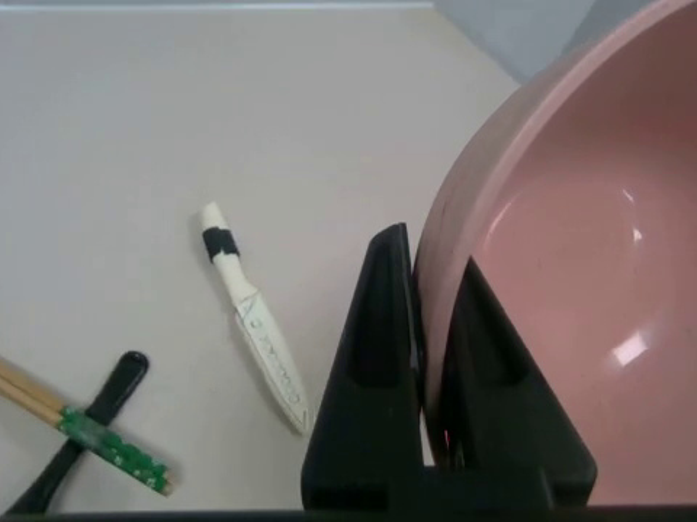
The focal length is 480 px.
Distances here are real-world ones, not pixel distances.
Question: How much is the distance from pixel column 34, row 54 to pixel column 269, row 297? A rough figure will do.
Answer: As the crow flies, pixel column 34, row 54 to pixel column 269, row 297 is 34 cm.

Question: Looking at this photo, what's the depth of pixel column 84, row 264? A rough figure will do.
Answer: Pixel column 84, row 264 is at a depth of 35 cm.

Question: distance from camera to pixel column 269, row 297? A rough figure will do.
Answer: By my estimate, pixel column 269, row 297 is 38 cm from the camera.

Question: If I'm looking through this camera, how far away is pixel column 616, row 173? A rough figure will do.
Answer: The range from the camera to pixel column 616, row 173 is 14 cm.

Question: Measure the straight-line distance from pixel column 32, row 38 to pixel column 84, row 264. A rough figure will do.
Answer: Between pixel column 32, row 38 and pixel column 84, row 264, the distance is 28 cm.

